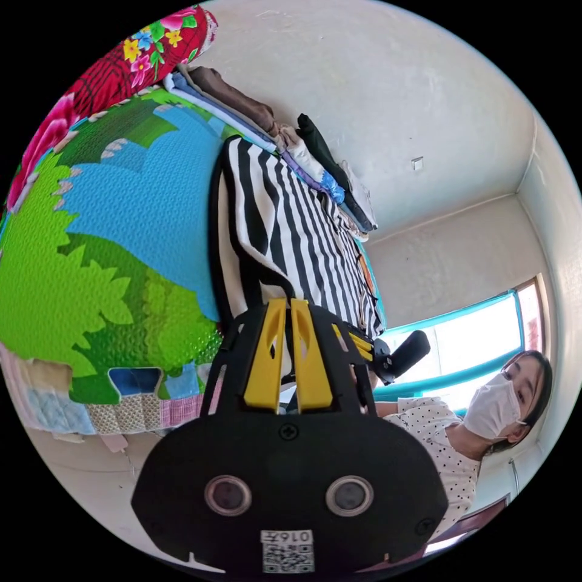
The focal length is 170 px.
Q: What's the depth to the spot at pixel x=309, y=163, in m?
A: 0.65
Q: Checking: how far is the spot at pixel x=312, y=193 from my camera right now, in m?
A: 0.75
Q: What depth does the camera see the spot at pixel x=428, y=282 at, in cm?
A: 202
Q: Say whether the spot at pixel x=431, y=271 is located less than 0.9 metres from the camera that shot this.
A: No
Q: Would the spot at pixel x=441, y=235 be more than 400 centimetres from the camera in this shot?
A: No
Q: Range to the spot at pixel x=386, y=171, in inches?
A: 45
